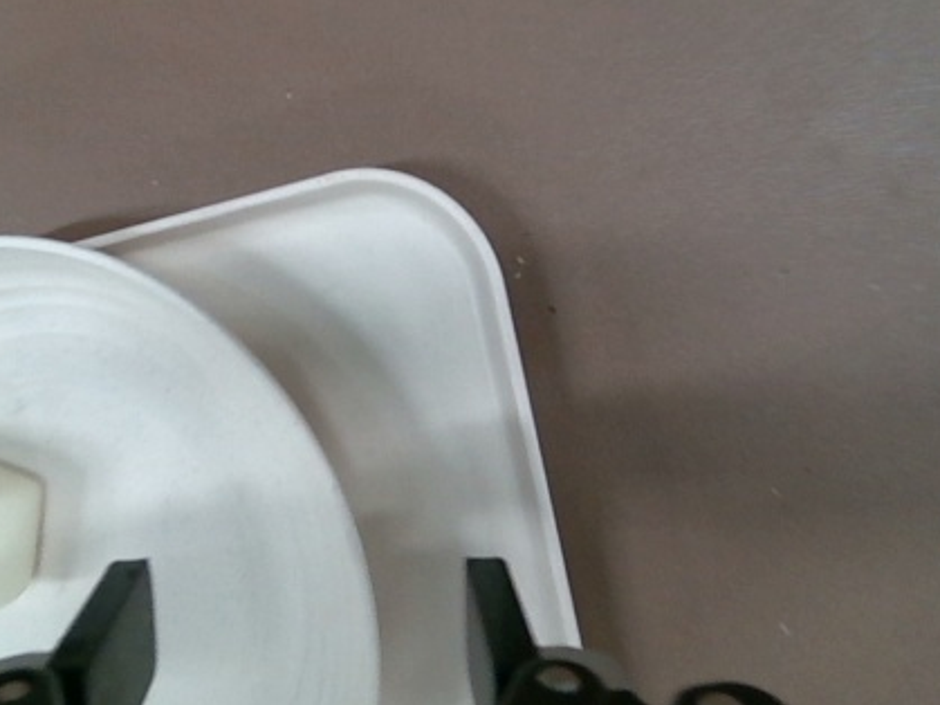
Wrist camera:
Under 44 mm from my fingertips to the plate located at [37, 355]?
no
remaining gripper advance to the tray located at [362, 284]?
Roughly 5.6 cm ahead of the tips.
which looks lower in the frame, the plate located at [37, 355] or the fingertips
The fingertips are lower in the frame.
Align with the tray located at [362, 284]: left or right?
Going by the photo, right.
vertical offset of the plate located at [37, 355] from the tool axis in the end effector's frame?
It's 3.3 cm up.
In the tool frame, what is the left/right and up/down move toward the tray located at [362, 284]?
Go 1.1 cm right and 5.3 cm up.
